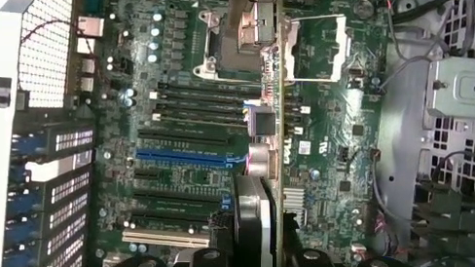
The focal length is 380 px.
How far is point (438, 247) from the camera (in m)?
0.322
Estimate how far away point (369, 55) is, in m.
0.391
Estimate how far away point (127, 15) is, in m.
0.384
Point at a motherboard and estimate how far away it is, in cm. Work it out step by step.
Location: (171, 89)
Endpoints: (89, 106), (378, 124)
Size in pixels = sqrt((378 - 89)^2 + (124 - 106)^2) = 290 px
Actual size ≈ 29.4 cm
Distance from the camera = focal length * actual size / size in pixels = 380 * 29.4 / 290 = 38.5 cm
